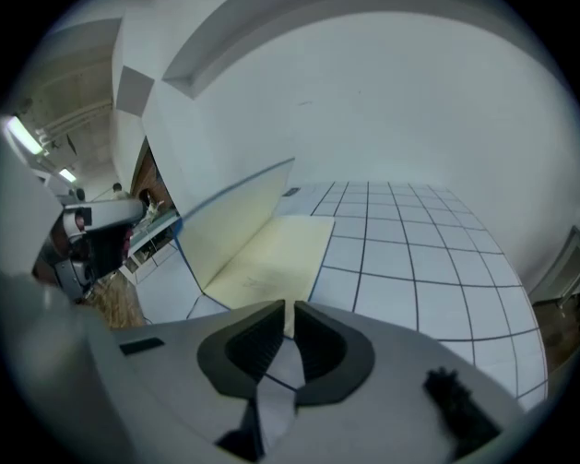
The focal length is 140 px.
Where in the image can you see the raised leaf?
[230, 227]

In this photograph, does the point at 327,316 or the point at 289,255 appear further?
the point at 289,255

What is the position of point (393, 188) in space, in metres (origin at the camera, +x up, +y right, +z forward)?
(0.128, 0.305, 0.346)

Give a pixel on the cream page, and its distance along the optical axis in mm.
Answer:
(270, 257), 210 mm

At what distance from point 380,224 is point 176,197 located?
1.068m

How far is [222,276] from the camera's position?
196mm

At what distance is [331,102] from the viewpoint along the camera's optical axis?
33.0 cm

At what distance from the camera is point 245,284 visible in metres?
0.176

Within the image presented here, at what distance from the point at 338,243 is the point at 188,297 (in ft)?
0.854

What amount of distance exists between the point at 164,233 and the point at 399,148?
265.0cm

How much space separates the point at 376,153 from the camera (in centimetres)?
36.6

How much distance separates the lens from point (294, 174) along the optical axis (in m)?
0.544

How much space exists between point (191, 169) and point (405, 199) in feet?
2.900

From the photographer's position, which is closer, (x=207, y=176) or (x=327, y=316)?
(x=327, y=316)

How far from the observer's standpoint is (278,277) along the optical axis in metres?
0.178

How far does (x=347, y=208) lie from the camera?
12.03 inches

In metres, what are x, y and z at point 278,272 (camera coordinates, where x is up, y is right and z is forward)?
(-0.055, -0.016, 0.184)

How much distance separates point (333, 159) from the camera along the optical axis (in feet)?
1.450
